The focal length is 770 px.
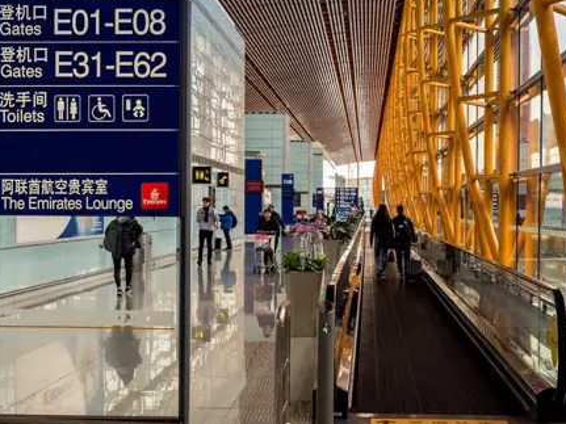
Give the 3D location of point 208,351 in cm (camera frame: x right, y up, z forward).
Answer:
(-82, -153, 848)

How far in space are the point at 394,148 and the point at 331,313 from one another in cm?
4536

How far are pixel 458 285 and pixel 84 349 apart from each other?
5.65 metres

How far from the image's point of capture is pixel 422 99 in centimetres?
2544

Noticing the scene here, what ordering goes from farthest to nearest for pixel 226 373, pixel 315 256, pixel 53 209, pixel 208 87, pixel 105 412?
pixel 208 87, pixel 315 256, pixel 226 373, pixel 105 412, pixel 53 209

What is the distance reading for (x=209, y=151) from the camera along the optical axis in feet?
98.2

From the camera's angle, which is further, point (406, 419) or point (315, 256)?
point (315, 256)

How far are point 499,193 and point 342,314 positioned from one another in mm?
9468

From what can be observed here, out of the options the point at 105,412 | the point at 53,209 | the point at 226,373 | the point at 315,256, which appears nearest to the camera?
the point at 53,209

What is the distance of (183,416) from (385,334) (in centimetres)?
572

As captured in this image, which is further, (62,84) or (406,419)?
(406,419)

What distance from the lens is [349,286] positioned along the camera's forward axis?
9.10m

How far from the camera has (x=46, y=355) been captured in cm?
835

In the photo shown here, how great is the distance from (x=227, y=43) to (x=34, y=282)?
20731mm

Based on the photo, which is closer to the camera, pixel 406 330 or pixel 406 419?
pixel 406 419

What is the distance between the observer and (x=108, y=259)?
62.0 ft

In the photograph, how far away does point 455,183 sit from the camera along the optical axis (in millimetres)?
22769

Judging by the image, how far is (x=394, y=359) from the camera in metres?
8.64

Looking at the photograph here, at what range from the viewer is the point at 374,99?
201 feet

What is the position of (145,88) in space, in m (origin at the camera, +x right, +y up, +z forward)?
(-0.89, 0.79, 5.01)

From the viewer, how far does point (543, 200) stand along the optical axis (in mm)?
14344

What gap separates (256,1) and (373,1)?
471cm

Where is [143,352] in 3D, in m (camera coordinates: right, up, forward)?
(-1.53, -1.55, 8.51)
